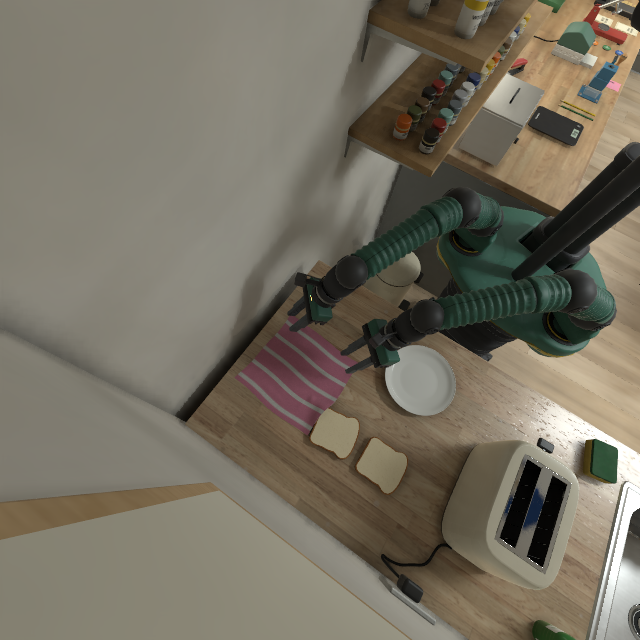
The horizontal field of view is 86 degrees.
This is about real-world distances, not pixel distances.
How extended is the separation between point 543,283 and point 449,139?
0.445 meters

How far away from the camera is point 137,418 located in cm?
43.5

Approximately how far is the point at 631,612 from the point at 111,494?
1.422m

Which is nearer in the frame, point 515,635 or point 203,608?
point 203,608

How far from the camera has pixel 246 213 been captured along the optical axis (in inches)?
26.26

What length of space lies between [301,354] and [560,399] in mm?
1751

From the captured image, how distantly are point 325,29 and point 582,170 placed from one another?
1403 millimetres

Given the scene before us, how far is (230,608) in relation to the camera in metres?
0.100

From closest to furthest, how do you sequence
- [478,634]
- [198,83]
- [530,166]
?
[198,83] < [478,634] < [530,166]

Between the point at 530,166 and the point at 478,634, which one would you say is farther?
the point at 530,166

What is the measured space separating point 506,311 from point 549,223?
0.610 m

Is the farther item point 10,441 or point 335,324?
point 335,324

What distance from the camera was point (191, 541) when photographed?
0.128 metres

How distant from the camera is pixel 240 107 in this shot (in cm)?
49.3

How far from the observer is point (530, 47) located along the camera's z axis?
5.895 feet

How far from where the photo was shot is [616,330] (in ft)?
7.094

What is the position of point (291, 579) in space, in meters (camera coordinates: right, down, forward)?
(-0.014, 0.130, 0.173)

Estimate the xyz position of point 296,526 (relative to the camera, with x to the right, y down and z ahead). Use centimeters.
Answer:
(-3.6, 31.7, 52.7)

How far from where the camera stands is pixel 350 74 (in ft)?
2.360

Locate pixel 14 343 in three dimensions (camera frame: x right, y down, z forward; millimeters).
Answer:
(-301, 23, 338)

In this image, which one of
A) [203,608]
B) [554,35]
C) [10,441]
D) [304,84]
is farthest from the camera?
[554,35]

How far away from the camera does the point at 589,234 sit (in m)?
1.007

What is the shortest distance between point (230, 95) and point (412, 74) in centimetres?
74.9
